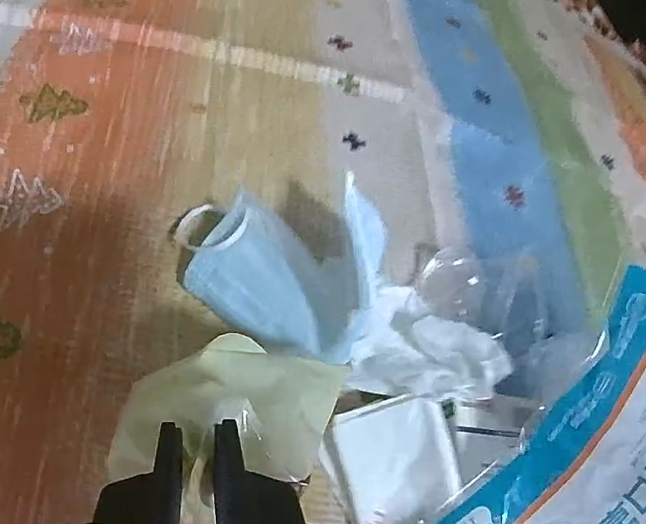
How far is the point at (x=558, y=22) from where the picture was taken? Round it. 0.71 metres
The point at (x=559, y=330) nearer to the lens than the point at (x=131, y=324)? nope
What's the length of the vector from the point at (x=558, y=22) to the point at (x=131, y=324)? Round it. 0.78 metres
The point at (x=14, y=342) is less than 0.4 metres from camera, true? yep
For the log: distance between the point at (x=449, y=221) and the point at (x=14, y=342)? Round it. 0.28 metres
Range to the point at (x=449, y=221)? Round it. 0.35 metres
